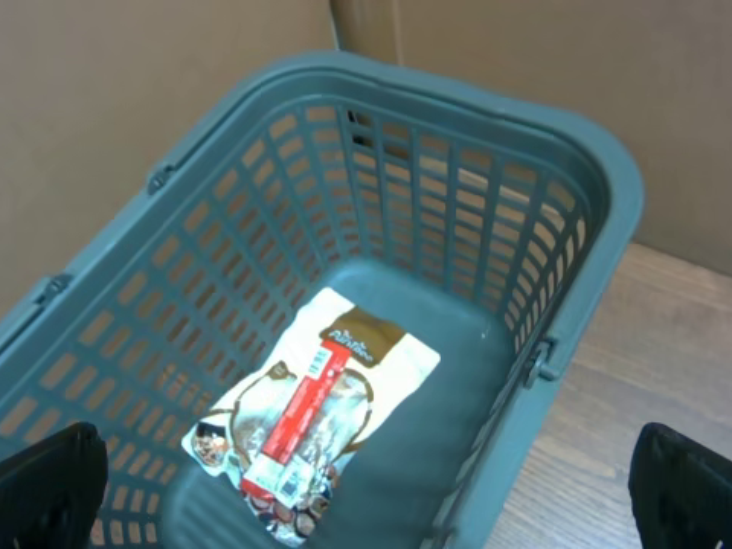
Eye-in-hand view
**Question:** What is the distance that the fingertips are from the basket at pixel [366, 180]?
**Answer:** 402 mm

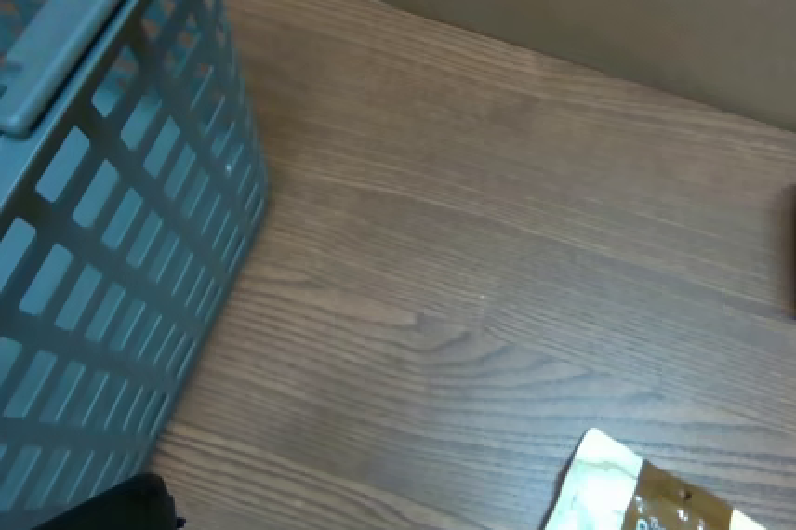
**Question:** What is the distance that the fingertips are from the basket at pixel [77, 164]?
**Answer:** 200 mm

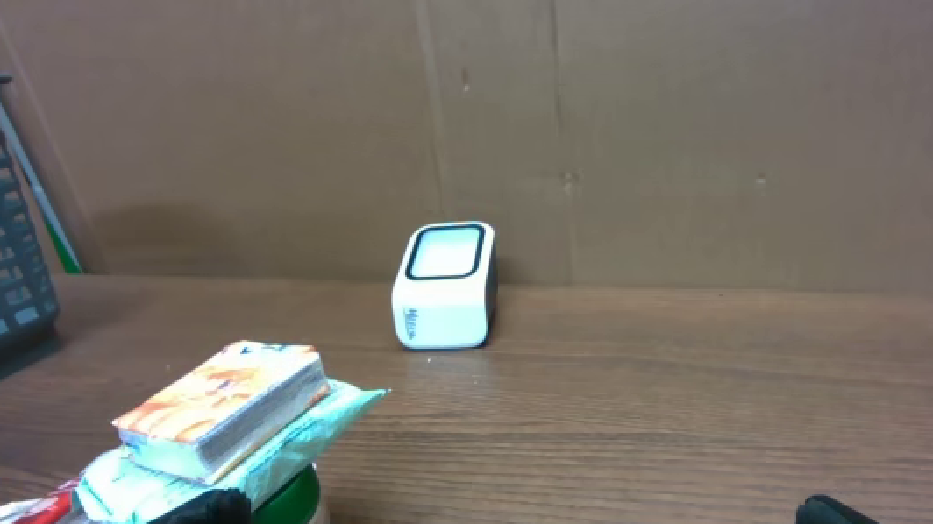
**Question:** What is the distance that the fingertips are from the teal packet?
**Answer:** 216 mm

